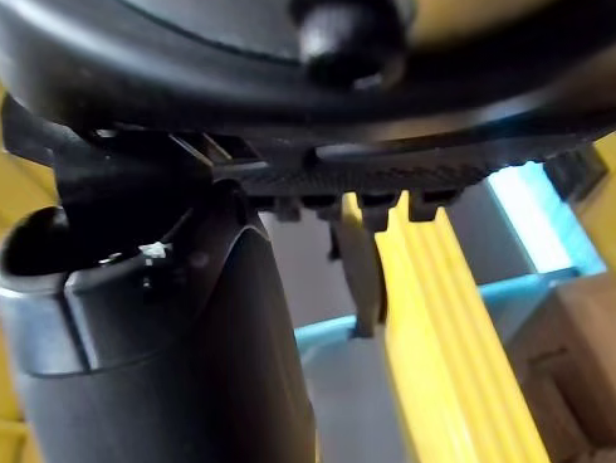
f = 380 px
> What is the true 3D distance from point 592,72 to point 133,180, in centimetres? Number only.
7.1
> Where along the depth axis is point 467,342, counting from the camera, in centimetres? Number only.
24.0
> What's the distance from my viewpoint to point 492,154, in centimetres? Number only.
6.5
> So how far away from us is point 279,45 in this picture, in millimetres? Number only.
52
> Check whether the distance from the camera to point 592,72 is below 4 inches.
yes
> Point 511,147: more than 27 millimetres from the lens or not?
yes
